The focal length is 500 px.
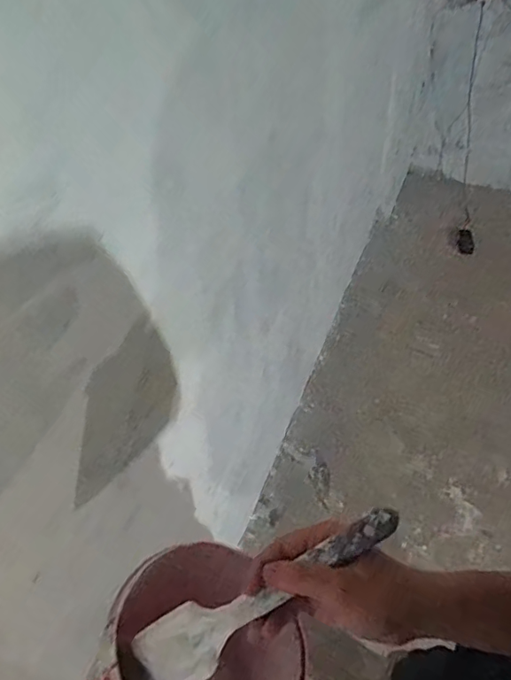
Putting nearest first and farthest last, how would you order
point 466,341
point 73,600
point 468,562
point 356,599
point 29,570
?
point 356,599
point 29,570
point 73,600
point 468,562
point 466,341

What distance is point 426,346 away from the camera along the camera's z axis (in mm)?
2016

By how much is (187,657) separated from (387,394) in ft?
5.332

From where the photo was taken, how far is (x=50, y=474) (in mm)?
607

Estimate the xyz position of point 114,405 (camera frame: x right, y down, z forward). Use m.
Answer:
(-0.196, 0.093, 0.705)

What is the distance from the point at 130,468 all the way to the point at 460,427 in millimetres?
1307

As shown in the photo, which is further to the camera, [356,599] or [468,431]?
[468,431]

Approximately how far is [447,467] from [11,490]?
4.996ft

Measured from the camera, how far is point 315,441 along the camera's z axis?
1.828 meters

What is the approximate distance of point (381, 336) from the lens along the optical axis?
2080mm

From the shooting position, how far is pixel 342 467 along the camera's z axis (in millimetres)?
1758

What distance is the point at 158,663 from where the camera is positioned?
0.380m

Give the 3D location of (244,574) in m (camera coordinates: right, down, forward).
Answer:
(-0.010, 0.219, 0.469)

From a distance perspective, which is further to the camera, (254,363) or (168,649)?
(254,363)

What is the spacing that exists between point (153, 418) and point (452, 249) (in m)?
2.245

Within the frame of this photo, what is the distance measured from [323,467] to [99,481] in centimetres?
120.2

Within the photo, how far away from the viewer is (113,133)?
27.24 inches

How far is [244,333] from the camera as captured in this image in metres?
1.251

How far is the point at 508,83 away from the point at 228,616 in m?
2.461

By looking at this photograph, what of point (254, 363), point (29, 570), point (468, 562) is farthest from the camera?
point (468, 562)

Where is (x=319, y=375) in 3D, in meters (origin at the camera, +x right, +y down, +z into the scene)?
(0.253, 0.143, 1.977)

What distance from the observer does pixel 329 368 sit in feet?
6.595
